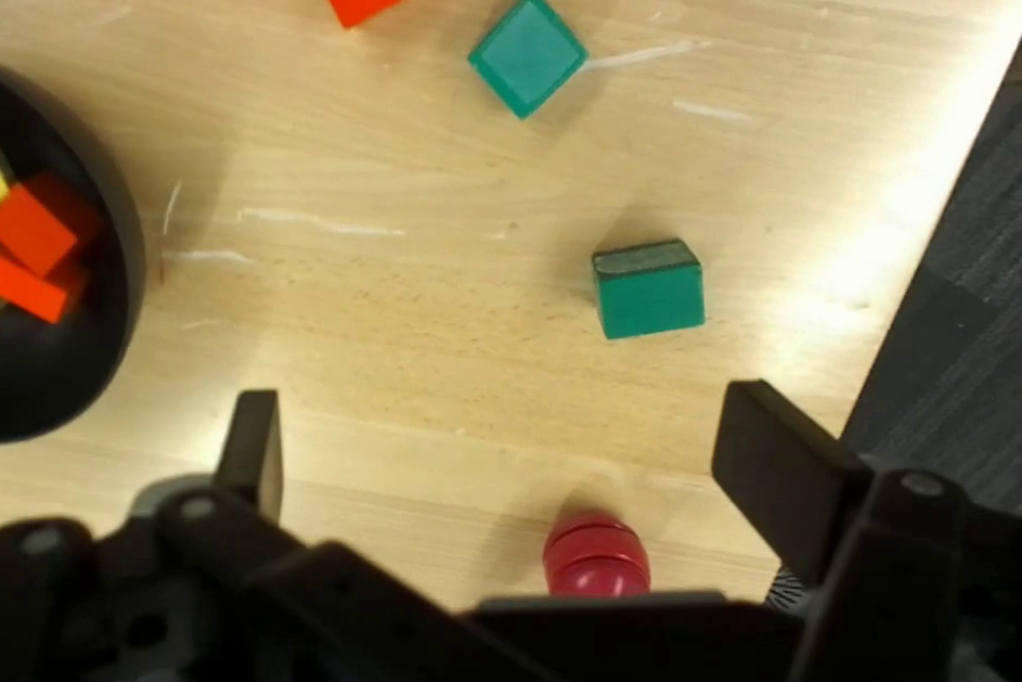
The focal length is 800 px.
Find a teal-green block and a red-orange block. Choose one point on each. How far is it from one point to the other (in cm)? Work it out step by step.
Teal-green block: at (649, 291), depth ≈ 33.5 cm
Red-orange block: at (42, 223), depth ≈ 34.4 cm
Offset in the image plane ≈ 26.1 cm
Depth offset = 34.4 − 33.5 = 0.9 cm
Total distance = √(offset in the image plane² + depth offset²) = √(26.1² + 0.9²) = 26.1 cm
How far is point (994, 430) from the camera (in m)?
1.221
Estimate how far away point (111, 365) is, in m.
0.353
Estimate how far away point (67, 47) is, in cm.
36.6
